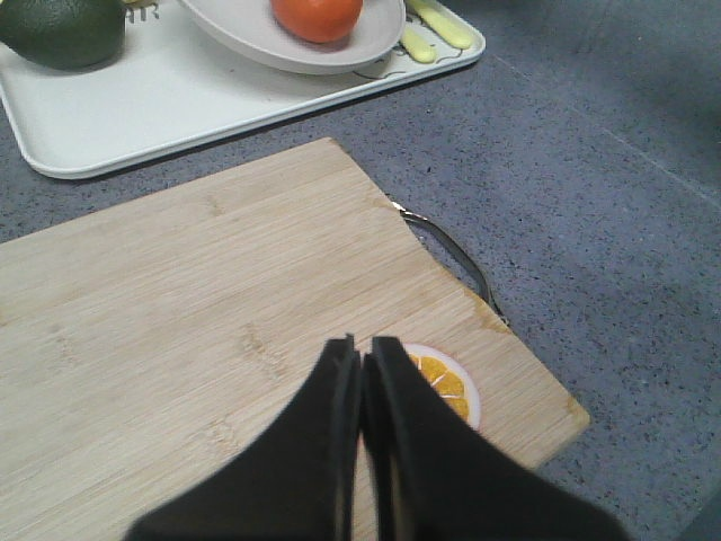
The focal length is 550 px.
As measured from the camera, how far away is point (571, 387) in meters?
0.285

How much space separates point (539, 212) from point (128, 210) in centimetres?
25.7

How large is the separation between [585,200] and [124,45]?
1.241ft

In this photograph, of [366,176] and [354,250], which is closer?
[354,250]

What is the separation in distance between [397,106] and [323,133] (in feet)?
0.226

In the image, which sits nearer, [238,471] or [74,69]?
[238,471]

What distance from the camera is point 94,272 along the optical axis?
0.291 meters

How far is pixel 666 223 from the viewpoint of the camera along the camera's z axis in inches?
14.64

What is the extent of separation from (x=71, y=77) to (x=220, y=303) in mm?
253

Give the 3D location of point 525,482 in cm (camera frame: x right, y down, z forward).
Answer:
(2.0, 2.8, 6.7)

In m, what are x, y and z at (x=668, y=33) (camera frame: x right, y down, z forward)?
(0.307, -0.212, 0.557)

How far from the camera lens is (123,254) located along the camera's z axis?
300 mm

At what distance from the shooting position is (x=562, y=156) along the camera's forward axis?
41.2 centimetres

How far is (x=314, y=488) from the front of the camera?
0.215 feet

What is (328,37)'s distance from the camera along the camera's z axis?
427 mm

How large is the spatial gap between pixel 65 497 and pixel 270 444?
7.49 inches

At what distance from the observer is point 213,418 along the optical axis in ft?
0.806

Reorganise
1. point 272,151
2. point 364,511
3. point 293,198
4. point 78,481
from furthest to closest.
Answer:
1. point 272,151
2. point 293,198
3. point 78,481
4. point 364,511

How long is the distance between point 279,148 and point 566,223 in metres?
0.202

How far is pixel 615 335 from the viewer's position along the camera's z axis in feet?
1.014

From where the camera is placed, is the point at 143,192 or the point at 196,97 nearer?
the point at 143,192

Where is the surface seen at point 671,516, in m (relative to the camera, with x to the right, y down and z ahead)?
(0.138, 0.120, 0.247)

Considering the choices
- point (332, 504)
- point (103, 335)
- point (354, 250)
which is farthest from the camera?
point (354, 250)
